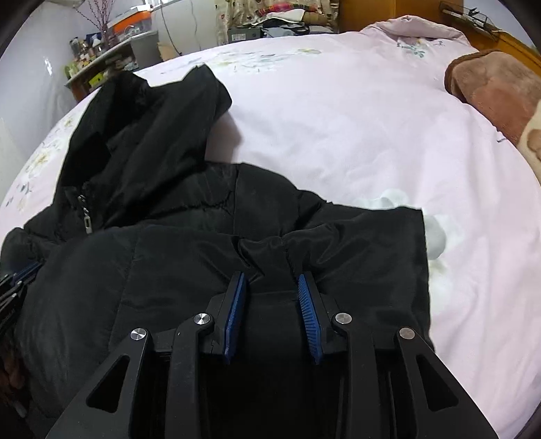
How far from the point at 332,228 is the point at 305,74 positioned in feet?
1.117

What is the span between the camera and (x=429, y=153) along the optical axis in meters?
0.185

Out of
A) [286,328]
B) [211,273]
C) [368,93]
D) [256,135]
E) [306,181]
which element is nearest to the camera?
[286,328]

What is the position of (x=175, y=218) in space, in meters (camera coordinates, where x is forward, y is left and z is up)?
(0.145, 0.069, 0.001)

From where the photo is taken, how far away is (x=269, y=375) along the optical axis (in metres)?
0.077

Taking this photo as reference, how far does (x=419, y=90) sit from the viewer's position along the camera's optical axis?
0.287m

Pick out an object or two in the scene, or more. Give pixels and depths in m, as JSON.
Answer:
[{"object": "bed", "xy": [342, 131], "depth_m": 0.211}]

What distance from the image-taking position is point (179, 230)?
5.21 inches

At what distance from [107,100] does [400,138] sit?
1.255 feet

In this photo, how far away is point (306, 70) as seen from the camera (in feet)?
1.108

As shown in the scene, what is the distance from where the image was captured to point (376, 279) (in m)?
0.101

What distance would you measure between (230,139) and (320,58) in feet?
1.240

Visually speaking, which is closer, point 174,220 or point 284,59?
point 174,220

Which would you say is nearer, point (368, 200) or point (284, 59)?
point (368, 200)

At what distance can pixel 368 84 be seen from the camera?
28.7 centimetres

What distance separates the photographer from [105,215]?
0.145 m

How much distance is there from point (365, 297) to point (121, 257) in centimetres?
15.5

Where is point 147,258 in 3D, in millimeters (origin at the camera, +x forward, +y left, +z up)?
(122, 80, -25)
